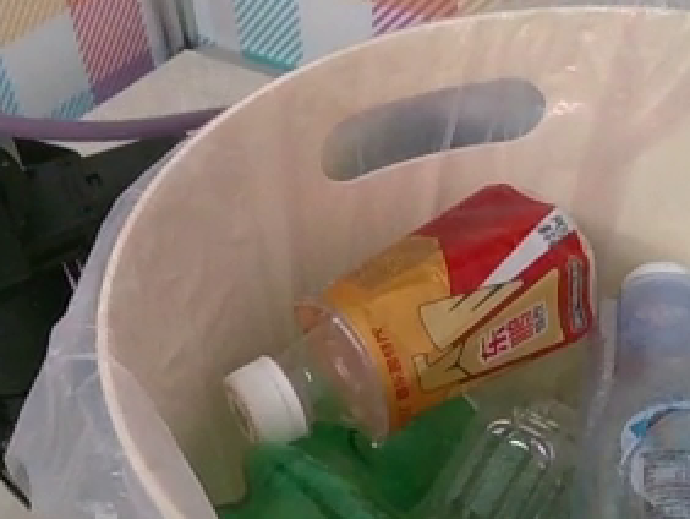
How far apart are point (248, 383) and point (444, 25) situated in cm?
14.6

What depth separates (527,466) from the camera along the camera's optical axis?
0.346 meters

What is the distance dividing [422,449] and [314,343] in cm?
7.2

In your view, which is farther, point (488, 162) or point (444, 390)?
point (488, 162)

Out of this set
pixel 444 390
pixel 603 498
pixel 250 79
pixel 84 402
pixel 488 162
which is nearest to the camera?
pixel 84 402

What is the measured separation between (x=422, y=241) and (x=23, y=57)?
67.3cm

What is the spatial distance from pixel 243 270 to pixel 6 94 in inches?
25.13

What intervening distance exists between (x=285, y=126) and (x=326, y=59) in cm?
2.7

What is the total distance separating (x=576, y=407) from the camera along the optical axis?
1.167 feet

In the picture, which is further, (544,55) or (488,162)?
(488,162)

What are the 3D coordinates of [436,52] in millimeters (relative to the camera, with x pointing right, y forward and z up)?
(33, 357, 76)

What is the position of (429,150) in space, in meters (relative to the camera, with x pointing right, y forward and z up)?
(0.032, 0.381, 0.042)

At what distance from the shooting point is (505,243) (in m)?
0.338

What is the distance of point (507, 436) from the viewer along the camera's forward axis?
1.166 ft

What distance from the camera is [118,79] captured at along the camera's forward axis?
3.301ft

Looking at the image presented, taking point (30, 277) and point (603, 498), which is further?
point (30, 277)

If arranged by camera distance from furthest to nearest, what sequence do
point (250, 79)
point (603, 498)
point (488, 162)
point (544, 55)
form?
1. point (250, 79)
2. point (488, 162)
3. point (544, 55)
4. point (603, 498)

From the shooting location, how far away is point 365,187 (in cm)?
37.9

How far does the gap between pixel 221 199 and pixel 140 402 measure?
0.364ft

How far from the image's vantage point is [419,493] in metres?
0.373

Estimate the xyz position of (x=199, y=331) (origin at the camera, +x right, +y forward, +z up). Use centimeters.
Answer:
(-5.1, 33.1, -2.5)

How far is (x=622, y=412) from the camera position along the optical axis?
30.9 cm

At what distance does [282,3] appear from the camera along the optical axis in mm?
924
